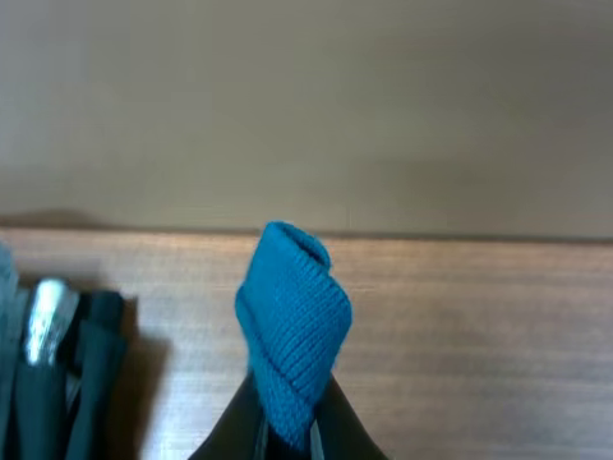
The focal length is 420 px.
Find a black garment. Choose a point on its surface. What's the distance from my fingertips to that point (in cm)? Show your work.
Where the fingertips would meet: at (290, 378), depth ≈ 9.5 cm
Black garment: at (56, 432), depth ≈ 23.1 cm
Forward = object depth − fingertip depth = 23.1 − 9.5 = 13.6 cm
Right of the fingertips ≈ -13.3 cm
Down from the fingertips ≈ 8.0 cm
Straight-line distance = √(forward² + right² + down²) = √(13.6² + (-13.3)² + 8.0²) = 20.6 cm
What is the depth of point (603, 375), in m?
0.260
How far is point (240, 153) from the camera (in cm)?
21.7
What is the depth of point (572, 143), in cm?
19.3
